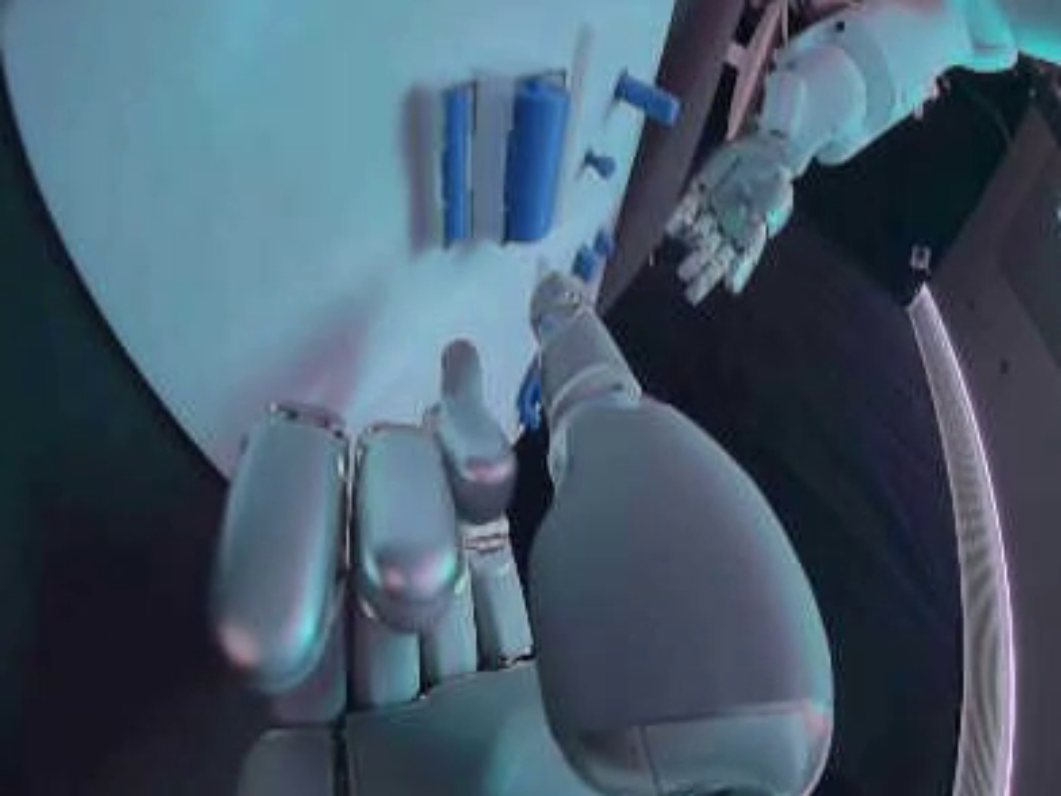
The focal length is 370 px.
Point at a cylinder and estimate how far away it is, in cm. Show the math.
Position in the image: (539, 155)
Edges: (522, 241), (545, 77)
Size in pixels = √((545 - 522)² + (241 - 77)²) = 166 px
True size ≈ 6.4 cm
Depth = focal length · true size / size in pixels = 370 · 6.4 / 166 = 14.3 cm
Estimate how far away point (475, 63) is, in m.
0.12
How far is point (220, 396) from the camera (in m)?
0.09
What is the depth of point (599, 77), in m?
0.19
